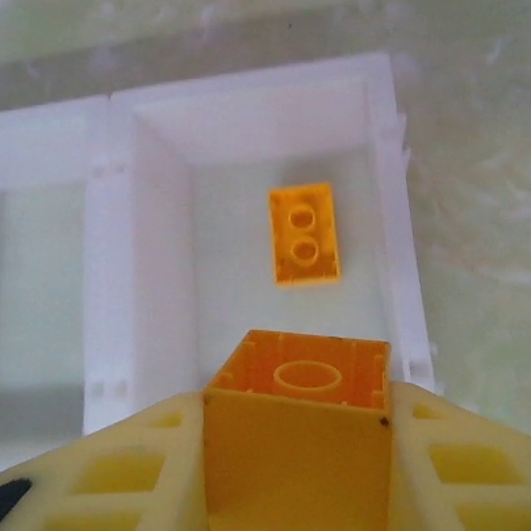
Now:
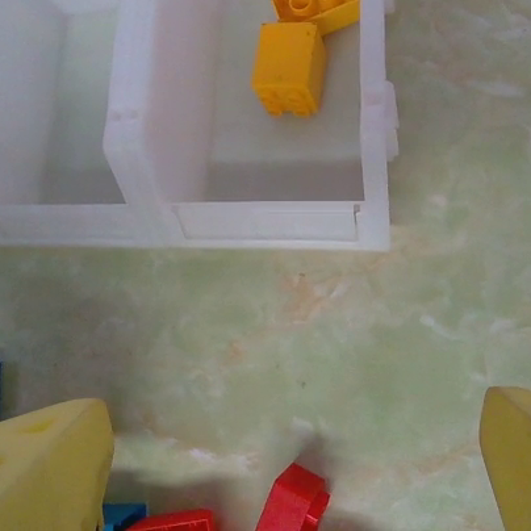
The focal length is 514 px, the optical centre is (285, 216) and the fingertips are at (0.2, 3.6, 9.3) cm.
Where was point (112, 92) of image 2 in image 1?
[89, 357]
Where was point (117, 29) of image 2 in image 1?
[87, 271]
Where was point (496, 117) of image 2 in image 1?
[518, 310]
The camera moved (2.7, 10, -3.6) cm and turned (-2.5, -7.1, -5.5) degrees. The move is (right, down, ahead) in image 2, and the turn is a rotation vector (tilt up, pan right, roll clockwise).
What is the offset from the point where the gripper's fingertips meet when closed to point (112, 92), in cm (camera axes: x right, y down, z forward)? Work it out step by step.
Same point in image 1: (89, 357)
Lens distortion: small
With the camera's turn undone = (89, 357) rotated by (2.5, 7.1, 5.5) degrees = (150, 313)
Shift in y = 313 − 92 = 221 px
Pixels from centre = 313 − 216 = 97 px
Depth = (focal length × move down − pixels from centre × move ahead) / shift = (514 × 10 − 97 × (-3.6)) / 221 = (5140 − (-349.2)) / 221 = 5489.2 / 221 = 24.8 cm
Right of the camera = (x − centre x) × depth / focal length = (112 − 285) × 24.8 / 514 = -8.3 cm
Down from the camera = (y − centre y) × depth / focal length = (92 − 216) × 24.8 / 514 = -6.0 cm
Offset = (right, down, depth) − fingertips = (-8.3, -6.0, 24.8) − (0.2, 3.6, 9.3) = (-8.5, -9.6, 15.5) cm
If I closed now, would that point be between the fingertips? no
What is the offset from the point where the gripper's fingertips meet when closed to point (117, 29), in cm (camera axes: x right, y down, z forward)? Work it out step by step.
Same point in image 1: (87, 271)
Lens distortion: small
With the camera's turn undone = (87, 271) rotated by (2.5, 7.1, 5.5) degrees = (154, 231)
Shift in y = 231 − 29 = 202 px
Pixels from centre = 231 − 216 = 15 px
Depth = (focal length × move down − pixels from centre × move ahead) / shift = (514 × 10 − 15 × (-3.6)) / 202 = (5140 − (-54)) / 202 = 5194 / 202 = 25.7 cm
Right of the camera = (x − centre x) × depth / focal length = (117 − 285) × 25.7 / 514 = -8.4 cm
Down from the camera = (y − centre y) × depth / focal length = (29 − 216) × 25.7 / 514 = -9.3 cm
Offset = (right, down, depth) − fingertips = (-8.4, -9.3, 25.7) − (0.2, 3.6, 9.3) = (-8.6, -12.9, 16.4) cm
If I closed now, would that point be between the fingertips? no
